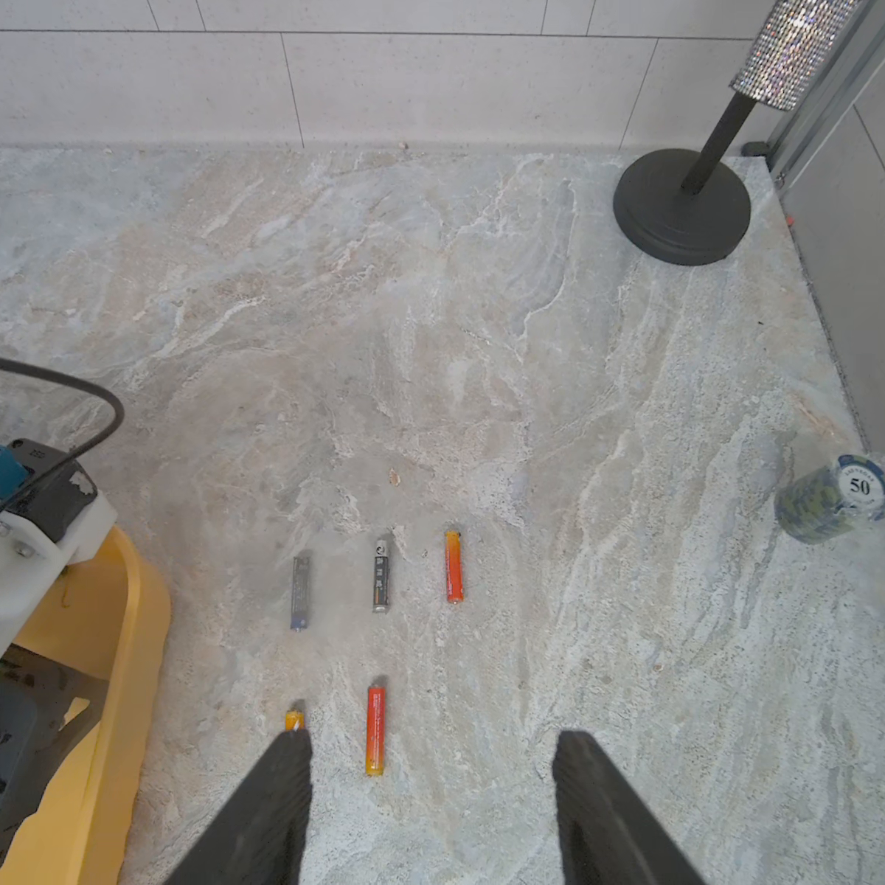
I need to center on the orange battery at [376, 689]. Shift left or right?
left
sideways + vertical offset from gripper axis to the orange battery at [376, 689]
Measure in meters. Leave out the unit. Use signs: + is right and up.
[-0.035, -0.155]
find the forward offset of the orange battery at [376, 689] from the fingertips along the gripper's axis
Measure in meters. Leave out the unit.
0.147
